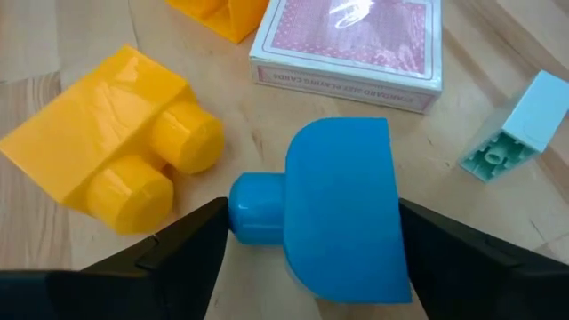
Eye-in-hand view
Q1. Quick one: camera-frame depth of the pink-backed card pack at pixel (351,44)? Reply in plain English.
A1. The pink-backed card pack at pixel (351,44) lies at roughly 14.2 cm from the camera.

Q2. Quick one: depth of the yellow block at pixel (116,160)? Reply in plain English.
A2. The yellow block at pixel (116,160) lies at roughly 10.5 cm from the camera.

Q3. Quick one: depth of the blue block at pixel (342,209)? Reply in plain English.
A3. The blue block at pixel (342,209) lies at roughly 9.2 cm from the camera.

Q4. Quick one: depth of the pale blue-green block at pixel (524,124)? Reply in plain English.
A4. The pale blue-green block at pixel (524,124) lies at roughly 10.7 cm from the camera.

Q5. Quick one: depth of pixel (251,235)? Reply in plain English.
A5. Pixel (251,235) lies at roughly 10.1 cm from the camera.

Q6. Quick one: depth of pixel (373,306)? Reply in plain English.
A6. Pixel (373,306) lies at roughly 10.9 cm from the camera.

